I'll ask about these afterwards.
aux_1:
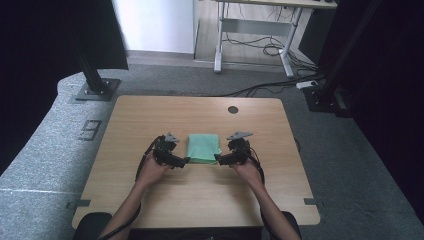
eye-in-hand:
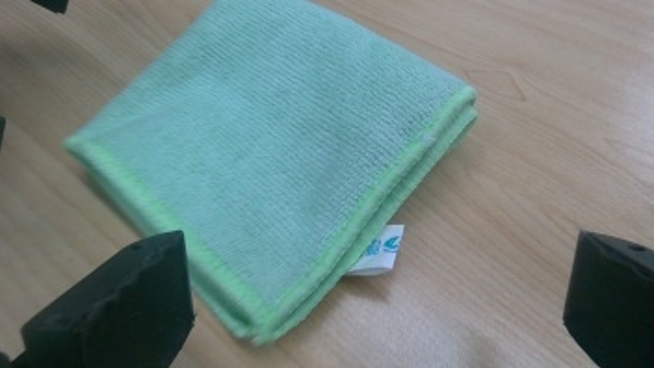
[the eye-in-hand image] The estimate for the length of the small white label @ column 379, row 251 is 0.02 m.
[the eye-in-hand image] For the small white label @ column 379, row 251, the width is 0.01 m.
